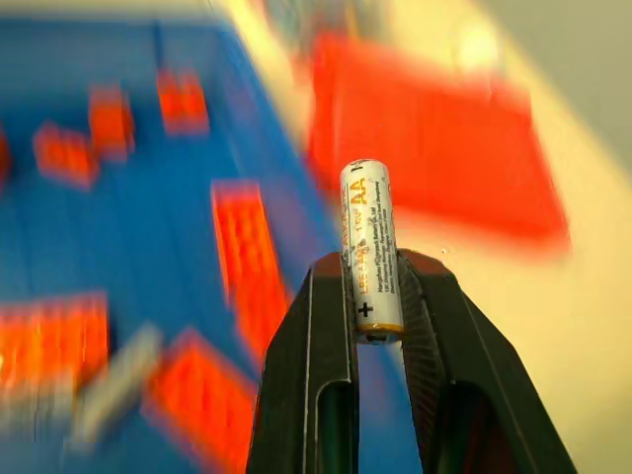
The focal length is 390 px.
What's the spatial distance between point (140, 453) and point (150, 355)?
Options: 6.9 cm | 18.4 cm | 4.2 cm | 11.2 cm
4.2 cm
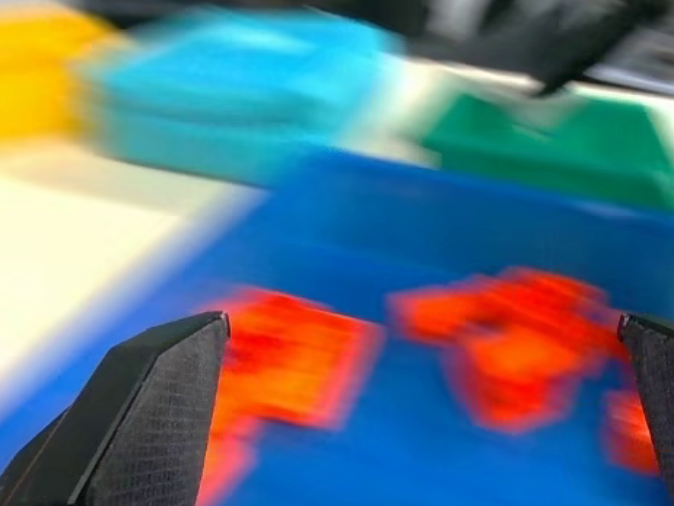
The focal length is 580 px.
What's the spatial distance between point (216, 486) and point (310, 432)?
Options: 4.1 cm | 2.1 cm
4.1 cm
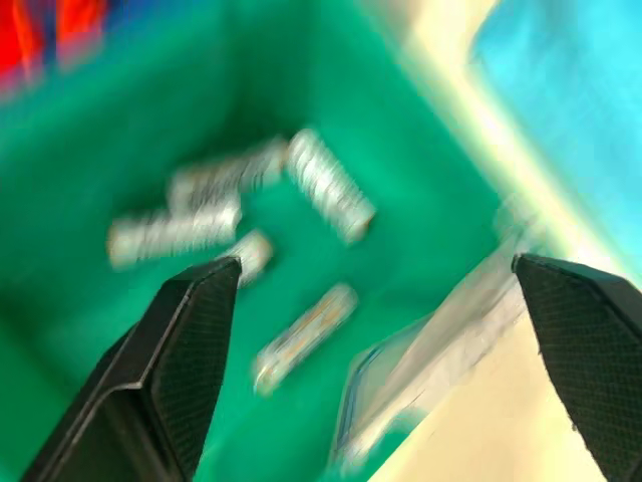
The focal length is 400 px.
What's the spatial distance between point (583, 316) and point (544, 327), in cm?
1.5 cm.
